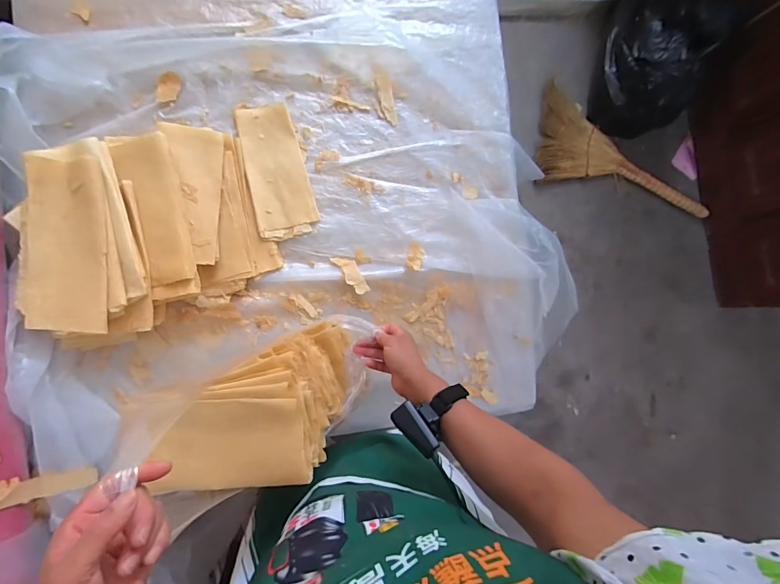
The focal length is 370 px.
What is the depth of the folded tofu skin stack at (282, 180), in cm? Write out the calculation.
Edges: (261, 107), (293, 237)
Physical size ~ 27.5 cm
Apparent size = sqrt((293 - 261)**2 + (237 - 107)**2) = 134 px
Depth = focal length * physical size / apparent size = 370 * 27.5 / 134 = 75.9 cm
